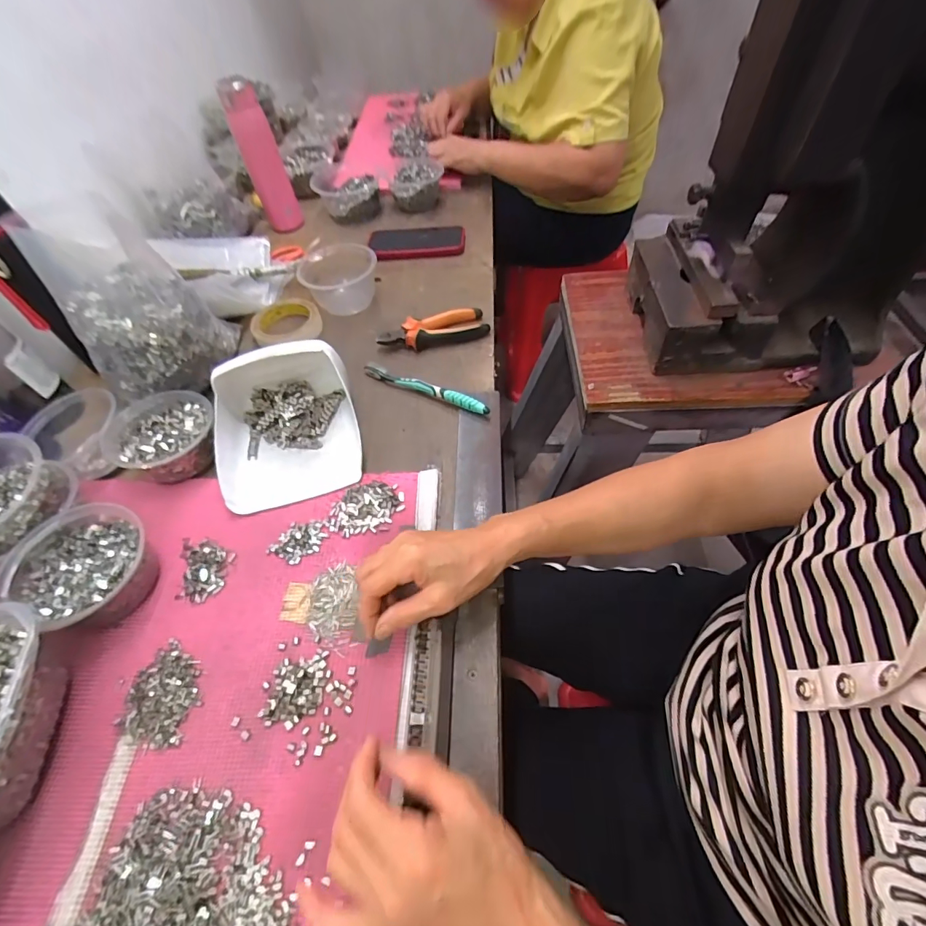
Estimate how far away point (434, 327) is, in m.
0.61
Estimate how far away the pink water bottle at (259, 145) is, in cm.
78.2
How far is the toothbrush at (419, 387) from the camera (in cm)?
55.9
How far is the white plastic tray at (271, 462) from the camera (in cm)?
49.8
